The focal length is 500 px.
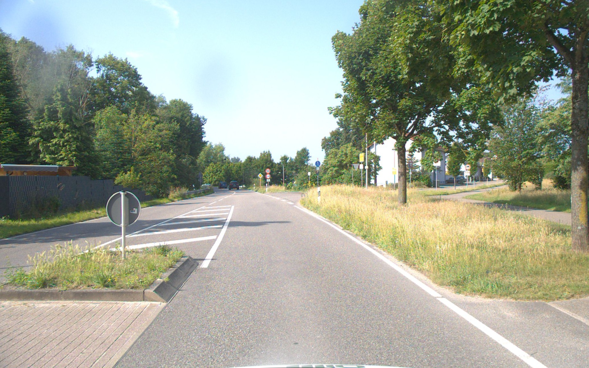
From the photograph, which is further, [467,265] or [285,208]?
[285,208]

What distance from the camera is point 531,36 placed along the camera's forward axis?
240 inches

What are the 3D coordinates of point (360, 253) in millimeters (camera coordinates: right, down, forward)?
(1193, 1352, 9657)

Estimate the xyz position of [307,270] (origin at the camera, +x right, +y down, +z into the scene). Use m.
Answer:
(0.12, 1.35, 7.91)

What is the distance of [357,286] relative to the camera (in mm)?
6786

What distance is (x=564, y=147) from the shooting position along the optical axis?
30141 mm

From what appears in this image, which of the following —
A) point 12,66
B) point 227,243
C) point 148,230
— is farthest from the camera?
point 12,66

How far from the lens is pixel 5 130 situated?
27.8m

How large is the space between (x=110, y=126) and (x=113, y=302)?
122 feet

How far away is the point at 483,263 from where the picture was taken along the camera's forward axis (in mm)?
7692

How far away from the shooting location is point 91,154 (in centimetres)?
2959

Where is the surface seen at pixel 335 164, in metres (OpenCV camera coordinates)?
(4.57, -2.03, 63.35)

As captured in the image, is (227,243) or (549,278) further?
(227,243)

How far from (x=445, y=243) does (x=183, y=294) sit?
4.66 m

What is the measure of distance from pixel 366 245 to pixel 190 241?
3.89 m

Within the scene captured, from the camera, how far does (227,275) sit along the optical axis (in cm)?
753

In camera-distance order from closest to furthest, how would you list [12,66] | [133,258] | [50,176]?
[133,258], [50,176], [12,66]

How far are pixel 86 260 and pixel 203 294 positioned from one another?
7.59 ft

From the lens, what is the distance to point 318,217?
18070 millimetres

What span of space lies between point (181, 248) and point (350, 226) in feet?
23.6

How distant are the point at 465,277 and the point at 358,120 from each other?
17.3m

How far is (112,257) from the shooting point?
23.3ft

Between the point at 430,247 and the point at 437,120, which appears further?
the point at 437,120
